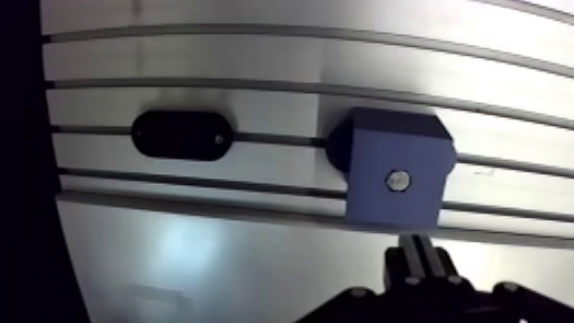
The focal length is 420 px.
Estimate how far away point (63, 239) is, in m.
0.43
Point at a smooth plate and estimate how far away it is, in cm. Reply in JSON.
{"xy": [241, 274], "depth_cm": 43.5}
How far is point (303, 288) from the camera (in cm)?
44.1
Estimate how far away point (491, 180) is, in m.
0.39
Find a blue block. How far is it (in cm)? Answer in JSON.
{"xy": [371, 200], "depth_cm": 32.4}
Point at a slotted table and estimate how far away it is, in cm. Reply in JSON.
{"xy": [555, 164], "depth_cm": 37.4}
